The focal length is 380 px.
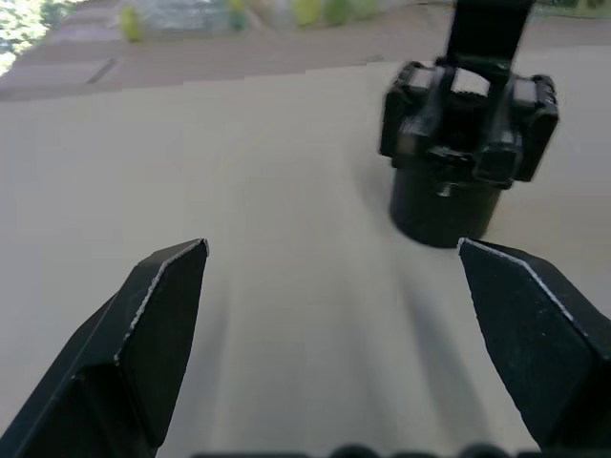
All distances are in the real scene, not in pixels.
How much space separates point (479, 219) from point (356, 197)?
0.07m

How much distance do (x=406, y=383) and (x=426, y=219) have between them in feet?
0.25

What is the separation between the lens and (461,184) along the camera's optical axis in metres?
0.16

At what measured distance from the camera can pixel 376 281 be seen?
0.554 ft

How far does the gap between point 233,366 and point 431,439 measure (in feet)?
0.23

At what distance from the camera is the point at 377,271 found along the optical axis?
0.17 metres

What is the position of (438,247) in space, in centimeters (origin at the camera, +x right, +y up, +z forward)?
(6.5, -1.0, 18.3)

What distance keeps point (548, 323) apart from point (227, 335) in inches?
4.45

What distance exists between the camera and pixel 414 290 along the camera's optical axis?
0.16m

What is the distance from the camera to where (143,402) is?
6.4cm

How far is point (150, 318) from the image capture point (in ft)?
0.22

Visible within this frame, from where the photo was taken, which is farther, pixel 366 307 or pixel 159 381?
pixel 366 307

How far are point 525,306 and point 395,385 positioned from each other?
70 millimetres

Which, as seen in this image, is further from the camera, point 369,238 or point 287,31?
point 287,31

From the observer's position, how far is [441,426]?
119mm

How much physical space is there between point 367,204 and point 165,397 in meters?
0.16

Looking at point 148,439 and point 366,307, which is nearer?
point 148,439

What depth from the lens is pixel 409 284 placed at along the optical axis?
16.6cm

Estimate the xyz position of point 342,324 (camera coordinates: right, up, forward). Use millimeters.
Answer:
(15, -39, 151)

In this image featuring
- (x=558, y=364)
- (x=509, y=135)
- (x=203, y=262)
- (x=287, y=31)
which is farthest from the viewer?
(x=287, y=31)

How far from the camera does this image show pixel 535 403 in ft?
0.23

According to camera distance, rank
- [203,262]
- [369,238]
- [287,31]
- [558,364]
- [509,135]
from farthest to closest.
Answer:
1. [287,31]
2. [369,238]
3. [509,135]
4. [203,262]
5. [558,364]

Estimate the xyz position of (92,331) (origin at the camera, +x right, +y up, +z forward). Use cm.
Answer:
(-3.6, -1.8, 6.3)
